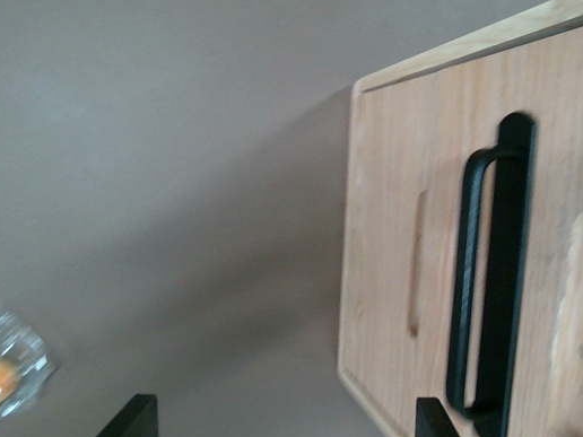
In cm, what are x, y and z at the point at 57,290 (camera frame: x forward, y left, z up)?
(40.3, 21.1, -6.6)

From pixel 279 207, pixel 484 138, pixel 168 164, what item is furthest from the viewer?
pixel 279 207

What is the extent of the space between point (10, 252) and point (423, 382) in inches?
14.19

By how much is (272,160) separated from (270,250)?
0.092 m

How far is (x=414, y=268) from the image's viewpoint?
0.337 meters

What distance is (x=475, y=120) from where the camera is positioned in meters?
0.264

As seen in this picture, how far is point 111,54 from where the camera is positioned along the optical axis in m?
0.394

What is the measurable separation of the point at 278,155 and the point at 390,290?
0.178m

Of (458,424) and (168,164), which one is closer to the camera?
(458,424)

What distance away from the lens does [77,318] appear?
41.1 cm

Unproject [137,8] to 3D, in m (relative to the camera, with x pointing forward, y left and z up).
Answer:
(0.396, 0.133, 0.182)

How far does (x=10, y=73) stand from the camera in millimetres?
375

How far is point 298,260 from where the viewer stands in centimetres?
47.1

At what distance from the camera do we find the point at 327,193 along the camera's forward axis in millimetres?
473

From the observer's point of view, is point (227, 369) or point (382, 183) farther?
point (227, 369)

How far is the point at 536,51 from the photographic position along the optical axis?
0.218m

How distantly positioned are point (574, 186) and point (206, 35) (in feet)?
1.117

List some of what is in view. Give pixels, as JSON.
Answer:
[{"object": "top drawer", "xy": [449, 247]}]
